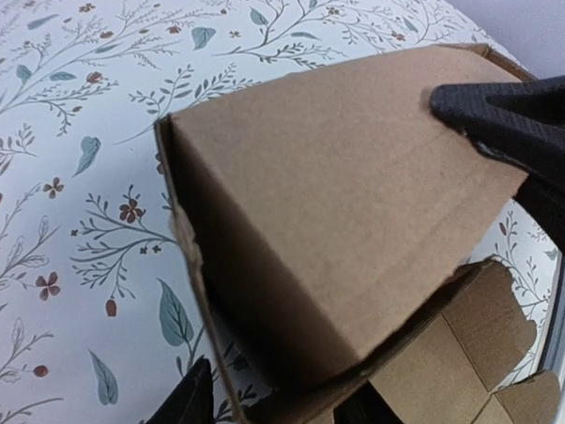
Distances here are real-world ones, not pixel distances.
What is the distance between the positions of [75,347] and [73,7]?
0.950ft

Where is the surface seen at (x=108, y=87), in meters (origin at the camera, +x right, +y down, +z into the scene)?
(-0.116, -0.083, 0.181)

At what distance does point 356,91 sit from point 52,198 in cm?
16.0

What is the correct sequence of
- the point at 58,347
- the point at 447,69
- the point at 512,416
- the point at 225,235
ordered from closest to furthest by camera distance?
1. the point at 225,235
2. the point at 447,69
3. the point at 58,347
4. the point at 512,416

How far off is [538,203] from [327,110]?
0.060 m

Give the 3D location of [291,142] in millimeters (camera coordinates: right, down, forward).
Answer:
(2, -13, 60)

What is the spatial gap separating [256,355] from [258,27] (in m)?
0.246

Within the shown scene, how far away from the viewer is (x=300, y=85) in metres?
0.071

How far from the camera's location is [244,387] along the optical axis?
0.129 m

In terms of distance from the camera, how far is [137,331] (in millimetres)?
129

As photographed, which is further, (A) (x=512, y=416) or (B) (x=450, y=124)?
(A) (x=512, y=416)

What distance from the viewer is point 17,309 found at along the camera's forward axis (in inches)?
4.51

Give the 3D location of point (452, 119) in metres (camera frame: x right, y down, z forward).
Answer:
(0.042, -0.022, 0.068)

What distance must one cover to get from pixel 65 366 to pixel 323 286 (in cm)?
13.8

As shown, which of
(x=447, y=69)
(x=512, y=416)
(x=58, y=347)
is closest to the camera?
(x=447, y=69)

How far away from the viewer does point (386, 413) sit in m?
0.062

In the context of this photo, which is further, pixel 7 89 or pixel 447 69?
pixel 7 89

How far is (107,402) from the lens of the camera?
0.111 meters

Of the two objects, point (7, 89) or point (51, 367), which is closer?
point (51, 367)

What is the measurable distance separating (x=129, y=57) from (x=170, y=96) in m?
0.055

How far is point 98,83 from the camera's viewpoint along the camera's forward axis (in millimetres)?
180

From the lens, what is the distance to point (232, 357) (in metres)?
0.134

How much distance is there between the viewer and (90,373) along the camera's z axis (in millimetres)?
114
